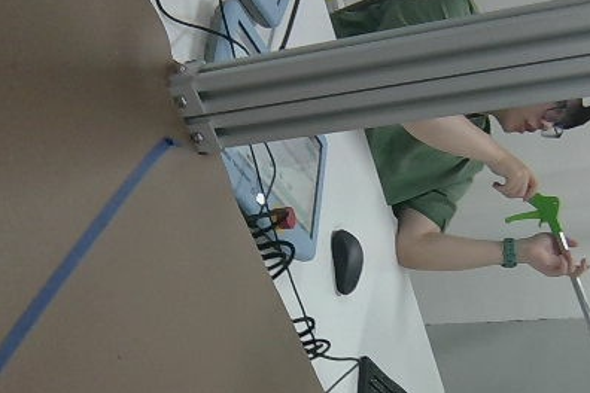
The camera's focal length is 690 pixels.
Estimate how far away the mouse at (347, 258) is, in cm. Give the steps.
True size ~ 9.3 cm
Opposite edges: (347, 232), (347, 294)
Apparent size = 294 - 232 = 62 px
Distance = focal length * true size / apparent size = 690 * 9.3 / 62 = 103.5 cm
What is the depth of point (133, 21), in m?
0.50
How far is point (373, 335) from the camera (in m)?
1.15
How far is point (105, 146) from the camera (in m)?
0.46
